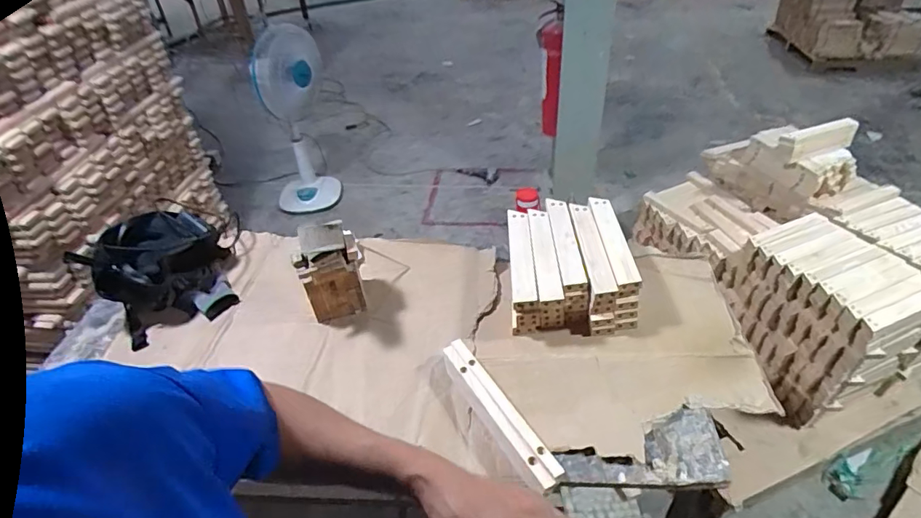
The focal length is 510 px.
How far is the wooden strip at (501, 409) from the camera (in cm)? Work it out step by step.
Edge pixels: (443, 348), (553, 487)
Physical size: about 28.7 cm
Apparent size = sqrt((553 - 443)^2 + (487 - 348)^2) = 177 px
Depth = focal length * physical size / apparent size = 510 * 28.7 / 177 = 82.7 cm
